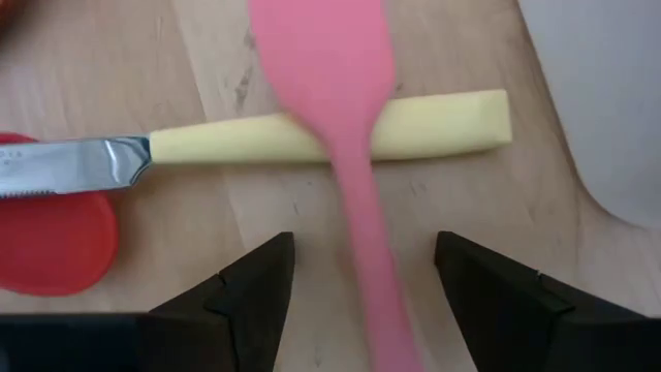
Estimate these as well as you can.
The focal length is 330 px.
Input: How distant is the knife located at (432, 125) from the gripper fingertips? Reply in plain English.
Output: 4.3 cm from the fingertips.
Input: Relative to the gripper, how far over to the left or right is the pink spatula? Reply in plain English.
Output: My estimate is 1.3 cm left.
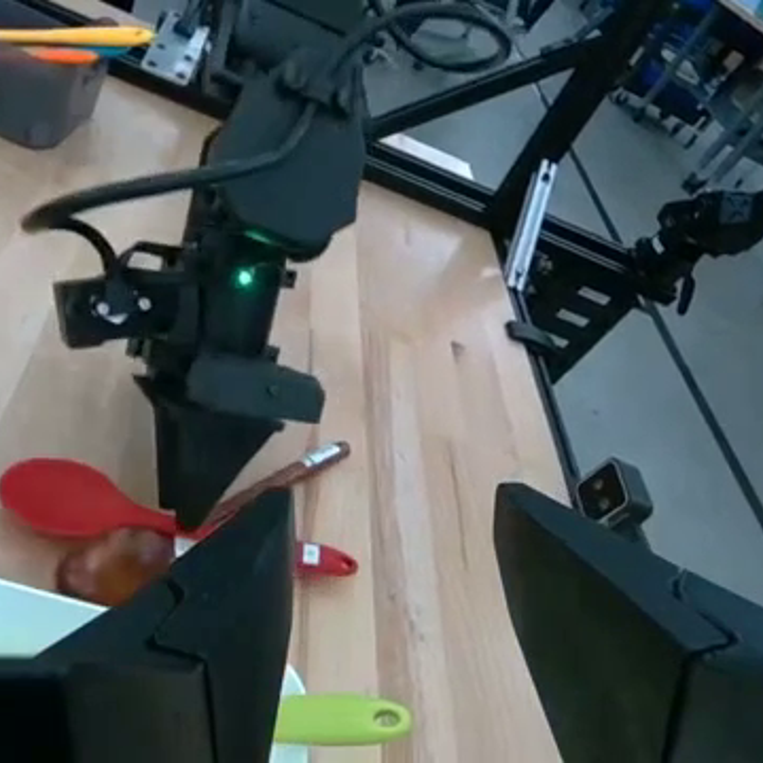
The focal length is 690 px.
Input: How distant is the handle located at (323, 719) from the gripper fingertips? Reply in plain English.
Output: 17.0 cm from the fingertips.
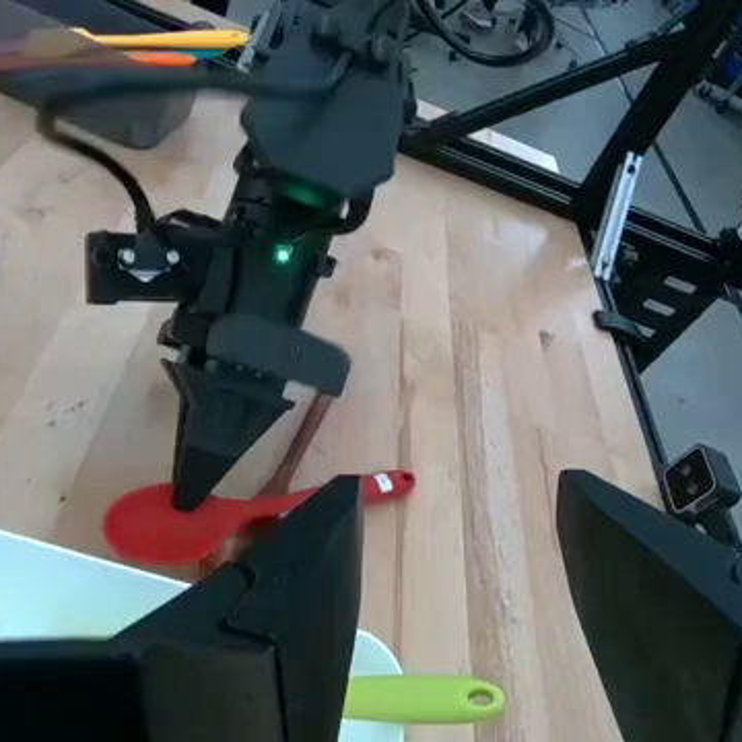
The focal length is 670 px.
Input: How distant is the handle located at (409, 699) from the gripper fingertips? Reply in plain English.
Output: 17.0 cm from the fingertips.
